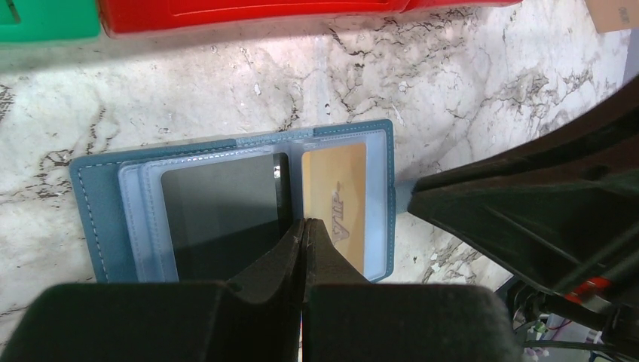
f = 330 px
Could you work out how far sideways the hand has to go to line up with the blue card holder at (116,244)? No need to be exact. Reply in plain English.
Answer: Roughly 7 centimeters to the left for the blue card holder.
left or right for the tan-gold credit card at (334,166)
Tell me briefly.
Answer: Looks like right.
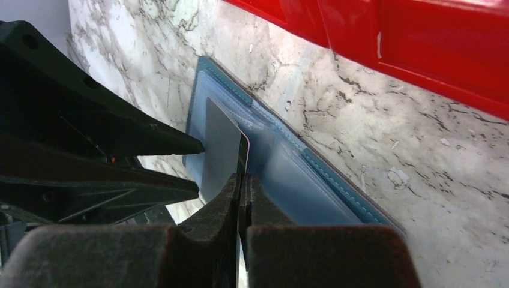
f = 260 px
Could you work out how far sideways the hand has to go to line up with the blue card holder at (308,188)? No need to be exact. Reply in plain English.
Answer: Roughly 3 centimeters to the right for the blue card holder.
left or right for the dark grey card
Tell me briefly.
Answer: Looks like left.
